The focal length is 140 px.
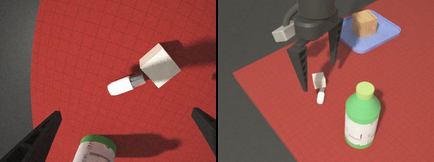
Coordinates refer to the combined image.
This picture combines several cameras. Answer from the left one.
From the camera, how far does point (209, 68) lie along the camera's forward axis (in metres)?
0.140

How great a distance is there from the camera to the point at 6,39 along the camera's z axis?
0.973 m

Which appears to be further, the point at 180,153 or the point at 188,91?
the point at 180,153

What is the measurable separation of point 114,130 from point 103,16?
158 millimetres

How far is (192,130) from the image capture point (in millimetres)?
183

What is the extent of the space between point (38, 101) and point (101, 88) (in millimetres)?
112

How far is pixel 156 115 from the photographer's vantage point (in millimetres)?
181

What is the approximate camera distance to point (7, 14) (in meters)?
0.875

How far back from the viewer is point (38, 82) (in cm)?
19.3

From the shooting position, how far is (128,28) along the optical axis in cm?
14.1

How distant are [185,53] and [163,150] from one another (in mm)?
167

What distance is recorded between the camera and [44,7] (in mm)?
145

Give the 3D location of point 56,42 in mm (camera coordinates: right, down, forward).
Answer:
(-63, -47, 162)

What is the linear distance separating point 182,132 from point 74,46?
7.73 inches

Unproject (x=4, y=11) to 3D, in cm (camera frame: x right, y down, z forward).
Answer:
(-87.8, -57.5, 86.5)
